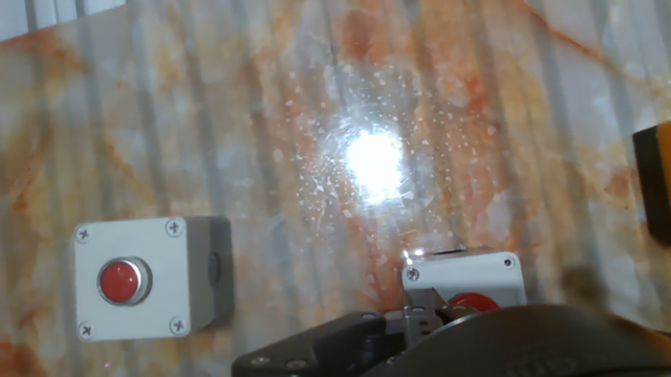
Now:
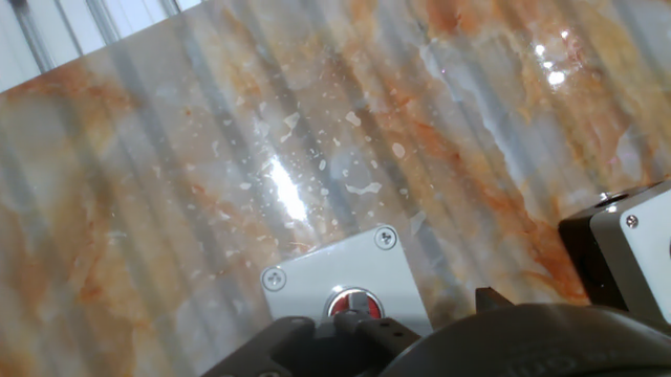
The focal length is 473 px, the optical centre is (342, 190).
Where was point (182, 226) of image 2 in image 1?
[92, 174]
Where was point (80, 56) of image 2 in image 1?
[56, 23]
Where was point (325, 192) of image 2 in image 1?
[206, 175]
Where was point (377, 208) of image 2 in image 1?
[245, 201]
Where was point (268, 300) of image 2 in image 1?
[75, 248]
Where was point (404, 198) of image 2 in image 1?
[270, 198]
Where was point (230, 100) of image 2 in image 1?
[153, 81]
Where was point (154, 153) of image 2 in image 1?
[87, 112]
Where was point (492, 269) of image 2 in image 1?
[328, 281]
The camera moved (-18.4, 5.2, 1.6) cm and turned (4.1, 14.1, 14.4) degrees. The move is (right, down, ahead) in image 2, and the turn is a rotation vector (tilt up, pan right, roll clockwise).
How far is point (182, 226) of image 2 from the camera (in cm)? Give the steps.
Same point in image 1: (92, 174)
Lens distortion: small
Without the rotation = (92, 174) rotated by (-4.1, -14.1, -14.4) degrees = (-74, 299)
Parallax in x = -74 - 182 = -256 px
Pixels from centre = -74 - 342 = -416 px
Depth = (focal length * move right - pixels from centre * move ahead) / parallax = (473 * (-18.4) - (-416) * 1.6) / (-256) = (-8703.2 - (-665.6)) / (-256) = -8037.6 / (-256) = 31.4 cm
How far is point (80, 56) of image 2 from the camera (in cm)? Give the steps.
Same point in image 1: (56, 23)
Lens distortion: small
Without the rotation = (56, 23) rotated by (-4.1, -14.1, -14.4) degrees = (-165, 135)
Parallax in x = -165 - 80 = -245 px
Pixels from centre = -165 - 342 = -507 px
Depth = (focal length * move right - pixels from centre * move ahead) / parallax = (473 * (-18.4) - (-507) * 1.6) / (-245) = (-8703.2 - (-811.2)) / (-245) = -7892 / (-245) = 32.2 cm
